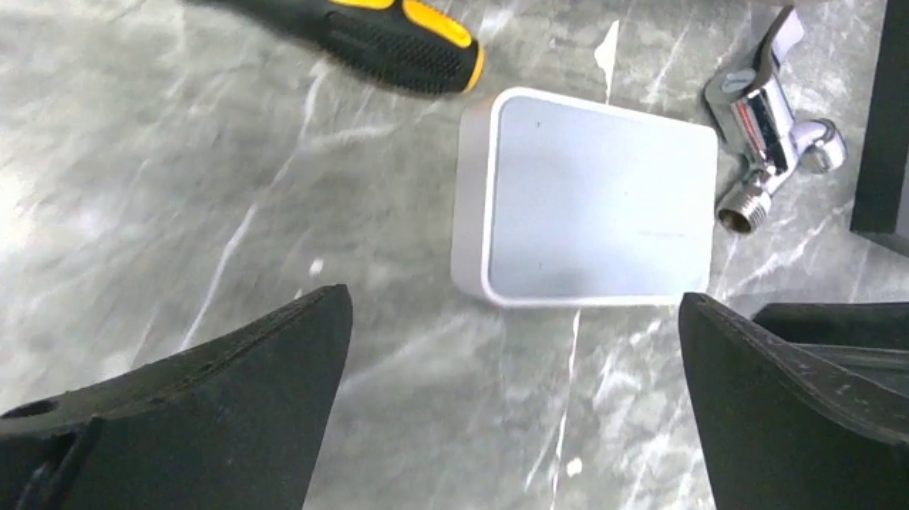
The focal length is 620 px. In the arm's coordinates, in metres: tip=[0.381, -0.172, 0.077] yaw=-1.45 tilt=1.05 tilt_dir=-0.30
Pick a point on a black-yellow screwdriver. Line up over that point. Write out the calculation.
Black-yellow screwdriver: at (399, 41)
Going straight down, the gripper lands at: (409, 287)
Offset right in the image: about -0.016 m
Offset up in the image: about 0.069 m
Image right, in the arm's axes = (cos(yaw), sin(yaw)) = (cos(-1.45), sin(-1.45)) = (0.121, -0.993)
Image up, in the arm's axes = (-sin(yaw), cos(yaw)) = (0.993, 0.121)
Move = offset right * image right + offset up * image up = -0.016 * (0.121, -0.993) + 0.069 * (0.993, 0.121) = (0.067, 0.024) m
Target = tip + move = (0.381, -0.172) + (0.067, 0.024) = (0.448, -0.148) m
Length of the move = sqrt(0.067^2 + 0.024^2) = 0.071 m
Already lined up (within 0.02 m)? 0.071 >= 0.02, so no
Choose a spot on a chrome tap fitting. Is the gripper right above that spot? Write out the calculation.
Chrome tap fitting: at (775, 141)
Going straight down, the gripper lands at: (409, 287)
Offset right in the image: about 0.152 m
Offset up in the image: about 0.059 m
Image right, in the arm's axes = (cos(yaw), sin(yaw)) = (cos(-1.45), sin(-1.45)) = (0.121, -0.993)
Image up, in the arm's axes = (-sin(yaw), cos(yaw)) = (0.993, 0.121)
Move = offset right * image right + offset up * image up = 0.152 * (0.121, -0.993) + 0.059 * (0.993, 0.121) = (0.077, -0.144) m
Target = tip + move = (0.381, -0.172) + (0.077, -0.144) = (0.458, -0.316) m
Length of the move = sqrt(0.077^2 + (-0.144)^2) = 0.163 m
Lined up (within 0.02 m)? 0.163 >= 0.02, so no
